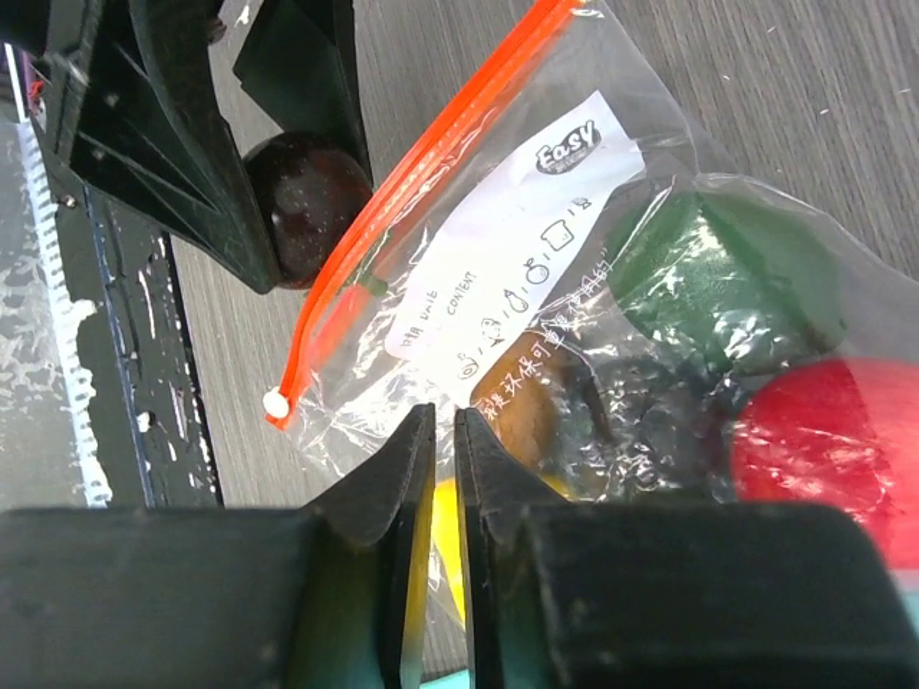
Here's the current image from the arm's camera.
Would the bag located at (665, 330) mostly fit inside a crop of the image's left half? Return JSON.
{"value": "no"}
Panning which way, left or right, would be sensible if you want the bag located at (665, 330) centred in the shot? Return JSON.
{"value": "right"}
